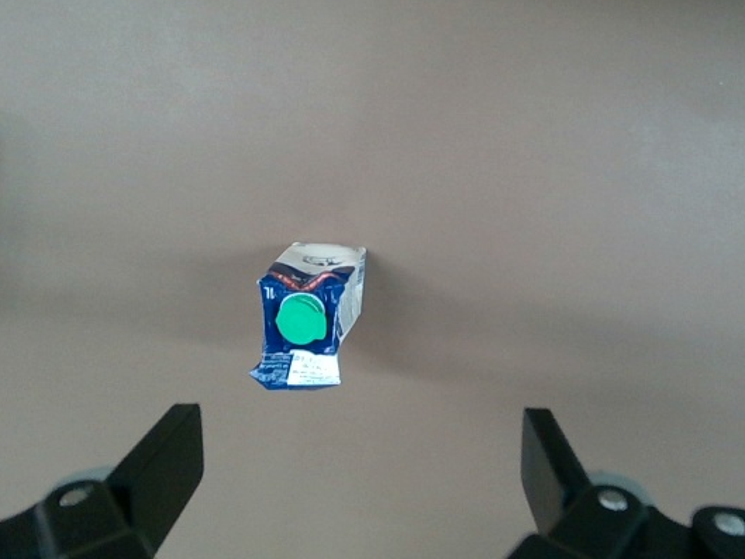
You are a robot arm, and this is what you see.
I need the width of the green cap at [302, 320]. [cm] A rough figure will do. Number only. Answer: 3
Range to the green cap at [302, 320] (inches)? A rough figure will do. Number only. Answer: 14
